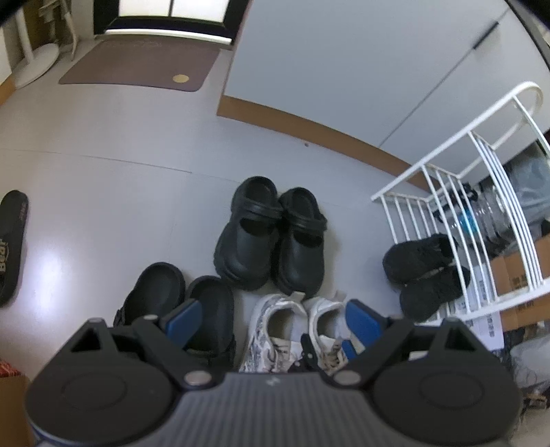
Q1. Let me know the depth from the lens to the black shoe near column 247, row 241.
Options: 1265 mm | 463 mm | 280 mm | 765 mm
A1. 463 mm

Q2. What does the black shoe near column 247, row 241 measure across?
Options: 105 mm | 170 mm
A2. 105 mm

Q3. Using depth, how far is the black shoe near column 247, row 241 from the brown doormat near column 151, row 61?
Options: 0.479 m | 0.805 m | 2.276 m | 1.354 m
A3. 0.805 m

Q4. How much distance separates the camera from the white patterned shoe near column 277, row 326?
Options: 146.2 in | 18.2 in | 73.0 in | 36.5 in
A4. 18.2 in

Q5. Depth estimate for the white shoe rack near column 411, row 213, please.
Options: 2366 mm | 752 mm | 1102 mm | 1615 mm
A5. 752 mm

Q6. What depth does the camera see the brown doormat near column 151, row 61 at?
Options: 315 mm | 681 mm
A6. 681 mm

